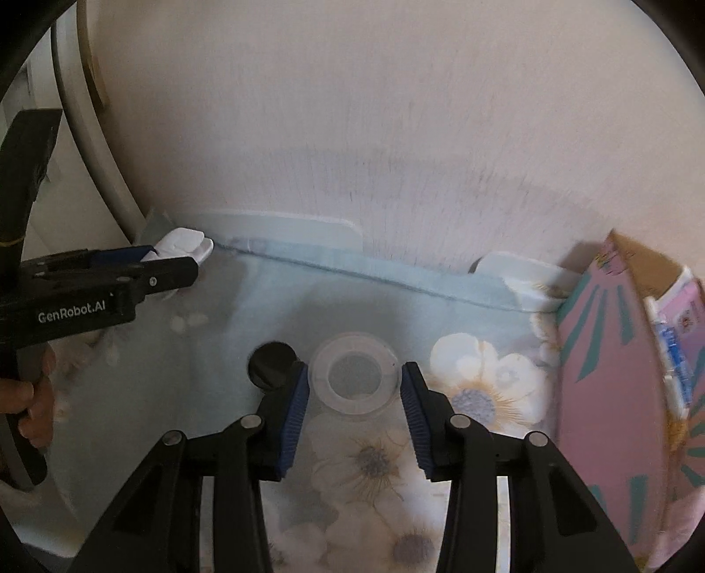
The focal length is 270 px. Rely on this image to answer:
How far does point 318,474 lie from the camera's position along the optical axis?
0.481 feet

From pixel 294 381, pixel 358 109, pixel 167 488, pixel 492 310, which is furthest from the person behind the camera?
pixel 492 310

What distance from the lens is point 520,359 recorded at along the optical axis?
0.181 metres

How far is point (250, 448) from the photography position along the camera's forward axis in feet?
0.219

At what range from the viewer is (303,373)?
111 millimetres

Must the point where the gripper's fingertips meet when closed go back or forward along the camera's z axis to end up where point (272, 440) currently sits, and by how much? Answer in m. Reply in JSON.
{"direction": "back", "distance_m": 0.059}

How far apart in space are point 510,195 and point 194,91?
0.905ft

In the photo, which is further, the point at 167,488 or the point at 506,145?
the point at 506,145

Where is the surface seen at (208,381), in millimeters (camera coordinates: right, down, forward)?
(-113, 66, 189)

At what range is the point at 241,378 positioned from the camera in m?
0.190

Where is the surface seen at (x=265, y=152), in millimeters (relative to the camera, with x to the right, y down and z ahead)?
(-71, -124, 198)

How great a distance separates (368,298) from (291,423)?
0.155m

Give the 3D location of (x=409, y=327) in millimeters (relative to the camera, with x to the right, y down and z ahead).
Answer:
(48, 22, 209)

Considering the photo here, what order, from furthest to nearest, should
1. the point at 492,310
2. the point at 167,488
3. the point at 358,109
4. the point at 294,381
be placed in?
the point at 492,310, the point at 358,109, the point at 294,381, the point at 167,488

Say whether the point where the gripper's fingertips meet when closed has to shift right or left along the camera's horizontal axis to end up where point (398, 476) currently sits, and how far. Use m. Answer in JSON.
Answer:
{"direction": "right", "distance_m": 0.030}

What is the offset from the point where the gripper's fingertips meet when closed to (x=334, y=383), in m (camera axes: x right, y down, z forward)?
(-0.008, 0.004, -0.006)

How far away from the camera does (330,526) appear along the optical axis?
0.124 metres

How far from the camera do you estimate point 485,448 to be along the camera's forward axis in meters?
0.060

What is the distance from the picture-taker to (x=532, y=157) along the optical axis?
13.2 cm

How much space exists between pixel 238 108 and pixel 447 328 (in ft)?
0.819

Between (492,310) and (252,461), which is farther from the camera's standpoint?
(492,310)

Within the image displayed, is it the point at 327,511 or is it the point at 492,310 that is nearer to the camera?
the point at 327,511

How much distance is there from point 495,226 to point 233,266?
248 millimetres

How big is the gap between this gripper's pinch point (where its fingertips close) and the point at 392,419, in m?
0.064

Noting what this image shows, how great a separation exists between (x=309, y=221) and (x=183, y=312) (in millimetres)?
153

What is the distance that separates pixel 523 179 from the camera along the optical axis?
0.485 feet

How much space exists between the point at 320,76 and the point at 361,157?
0.073 metres
